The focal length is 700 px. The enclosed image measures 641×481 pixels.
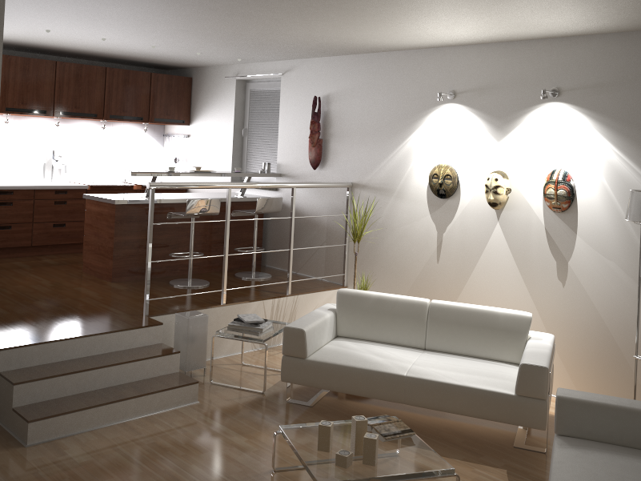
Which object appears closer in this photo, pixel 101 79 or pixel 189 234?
pixel 189 234

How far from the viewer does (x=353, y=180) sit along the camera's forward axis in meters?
7.07

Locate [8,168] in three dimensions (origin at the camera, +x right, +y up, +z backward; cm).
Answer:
(-369, 84, -817)

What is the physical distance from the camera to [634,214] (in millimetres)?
4514

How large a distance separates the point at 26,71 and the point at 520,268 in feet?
18.3

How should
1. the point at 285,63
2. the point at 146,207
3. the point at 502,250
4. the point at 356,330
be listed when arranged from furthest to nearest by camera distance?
the point at 285,63, the point at 146,207, the point at 502,250, the point at 356,330

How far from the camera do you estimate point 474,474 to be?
4.31 meters

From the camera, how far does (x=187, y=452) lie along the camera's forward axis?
4365mm

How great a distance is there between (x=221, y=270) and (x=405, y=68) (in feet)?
9.65

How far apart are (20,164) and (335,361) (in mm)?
5222

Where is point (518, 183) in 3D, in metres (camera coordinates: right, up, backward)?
(1.62, 0.47, -5.76)

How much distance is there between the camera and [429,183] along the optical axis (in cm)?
637

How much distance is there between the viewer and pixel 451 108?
20.2 ft

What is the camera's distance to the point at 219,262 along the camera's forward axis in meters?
7.65

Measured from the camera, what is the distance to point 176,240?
23.7 feet

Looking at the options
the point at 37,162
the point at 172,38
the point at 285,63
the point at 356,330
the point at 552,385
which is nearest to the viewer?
the point at 552,385

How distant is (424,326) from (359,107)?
2.56 m

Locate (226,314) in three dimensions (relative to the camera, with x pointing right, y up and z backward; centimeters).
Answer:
(-81, -62, -618)

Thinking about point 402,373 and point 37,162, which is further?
point 37,162

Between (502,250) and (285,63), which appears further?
(285,63)

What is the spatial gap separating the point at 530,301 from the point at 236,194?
3.65 metres

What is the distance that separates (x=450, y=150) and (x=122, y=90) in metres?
4.29

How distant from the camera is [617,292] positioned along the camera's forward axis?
5.27 metres
